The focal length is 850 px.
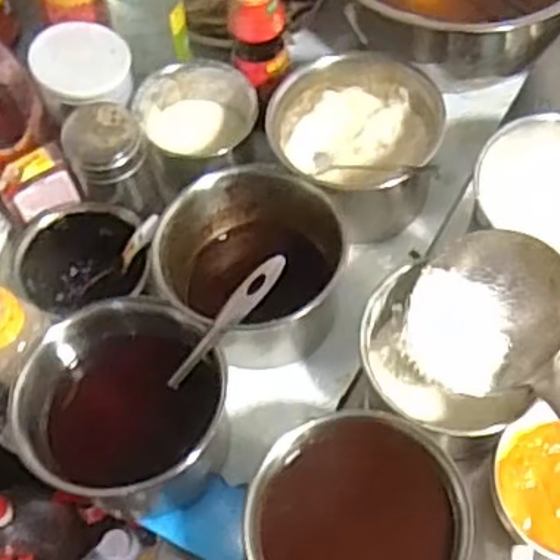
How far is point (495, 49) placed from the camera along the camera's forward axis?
2.811 feet

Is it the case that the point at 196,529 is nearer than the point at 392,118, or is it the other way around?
the point at 196,529

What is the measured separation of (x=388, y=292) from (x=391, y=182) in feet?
0.438

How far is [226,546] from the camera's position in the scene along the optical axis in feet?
2.323

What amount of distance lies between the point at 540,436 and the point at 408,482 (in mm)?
136

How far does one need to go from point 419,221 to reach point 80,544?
32.58 inches

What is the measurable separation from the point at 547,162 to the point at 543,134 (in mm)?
26

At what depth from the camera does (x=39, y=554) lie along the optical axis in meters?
1.318

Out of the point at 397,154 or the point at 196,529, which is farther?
the point at 397,154

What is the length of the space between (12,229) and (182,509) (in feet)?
0.954

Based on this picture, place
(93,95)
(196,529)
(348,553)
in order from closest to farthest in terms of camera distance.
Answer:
(348,553), (196,529), (93,95)

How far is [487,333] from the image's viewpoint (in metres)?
0.667

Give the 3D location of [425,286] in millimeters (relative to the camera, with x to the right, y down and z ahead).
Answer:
(116, 5, 670)

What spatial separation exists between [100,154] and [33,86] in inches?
5.37

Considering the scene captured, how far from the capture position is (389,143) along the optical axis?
2.714 ft

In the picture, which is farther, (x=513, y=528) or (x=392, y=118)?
(x=392, y=118)

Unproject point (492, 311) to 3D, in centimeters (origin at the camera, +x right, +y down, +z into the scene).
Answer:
(17.1, 2.6, 67.2)

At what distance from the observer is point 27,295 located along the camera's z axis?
2.449 ft

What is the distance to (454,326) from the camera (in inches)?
26.08

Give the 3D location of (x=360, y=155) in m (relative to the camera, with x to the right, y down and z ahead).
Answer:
(0.079, -0.121, 0.827)

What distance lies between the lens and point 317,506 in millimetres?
631

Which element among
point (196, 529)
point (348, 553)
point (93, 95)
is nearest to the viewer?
point (348, 553)

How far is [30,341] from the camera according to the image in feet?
2.248
